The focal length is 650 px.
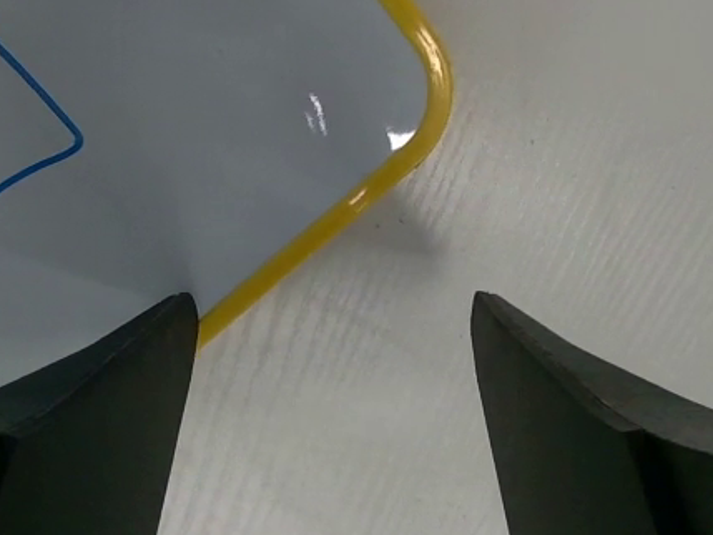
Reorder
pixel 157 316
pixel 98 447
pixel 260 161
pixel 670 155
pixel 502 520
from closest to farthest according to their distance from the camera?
pixel 98 447, pixel 157 316, pixel 260 161, pixel 670 155, pixel 502 520

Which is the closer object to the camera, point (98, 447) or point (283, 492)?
point (98, 447)

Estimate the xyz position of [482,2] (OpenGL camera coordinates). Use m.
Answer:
(0.027, 0.059, -0.143)

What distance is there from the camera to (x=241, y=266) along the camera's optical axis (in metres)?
0.155

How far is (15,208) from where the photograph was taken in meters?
0.138

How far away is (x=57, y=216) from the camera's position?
14.1 centimetres

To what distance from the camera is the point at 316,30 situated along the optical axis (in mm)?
137

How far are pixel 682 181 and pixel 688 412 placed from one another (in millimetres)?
106

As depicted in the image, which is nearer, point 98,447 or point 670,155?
point 98,447

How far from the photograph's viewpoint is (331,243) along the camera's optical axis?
157 mm

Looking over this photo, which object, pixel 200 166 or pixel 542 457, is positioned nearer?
pixel 542 457

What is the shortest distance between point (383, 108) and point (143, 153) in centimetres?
5.5

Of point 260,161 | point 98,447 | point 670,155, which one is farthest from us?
point 670,155

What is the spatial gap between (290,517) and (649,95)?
149 mm

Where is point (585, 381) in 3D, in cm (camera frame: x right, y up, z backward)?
(3.2, -1.6, -9.3)

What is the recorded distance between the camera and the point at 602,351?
188mm

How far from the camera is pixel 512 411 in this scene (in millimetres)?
116

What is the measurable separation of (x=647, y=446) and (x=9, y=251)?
0.435 ft

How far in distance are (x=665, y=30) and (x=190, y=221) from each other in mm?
122

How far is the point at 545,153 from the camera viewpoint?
160 millimetres

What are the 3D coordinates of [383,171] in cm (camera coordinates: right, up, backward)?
(0.5, 2.2, -15.3)

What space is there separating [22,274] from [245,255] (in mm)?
51

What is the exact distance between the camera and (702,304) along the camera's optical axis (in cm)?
18.9
